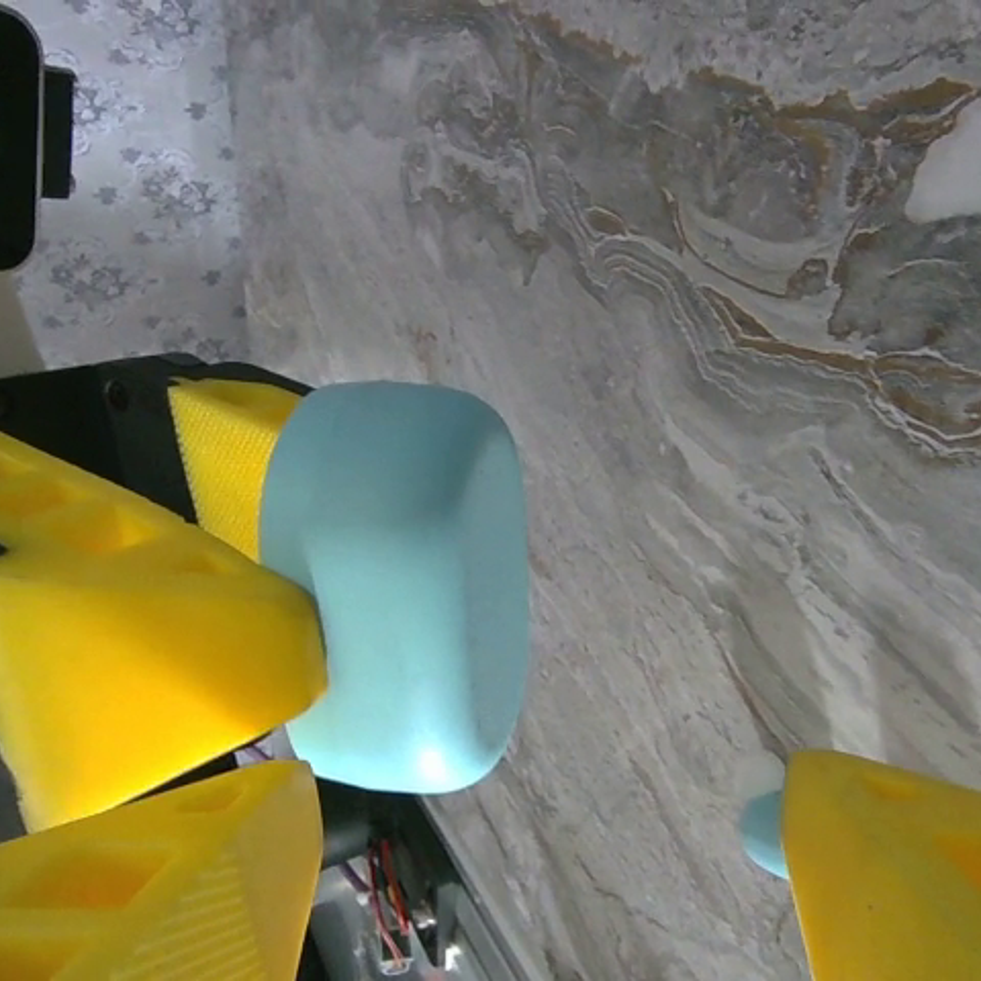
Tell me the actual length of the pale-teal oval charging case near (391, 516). Probably 2.1 inches.
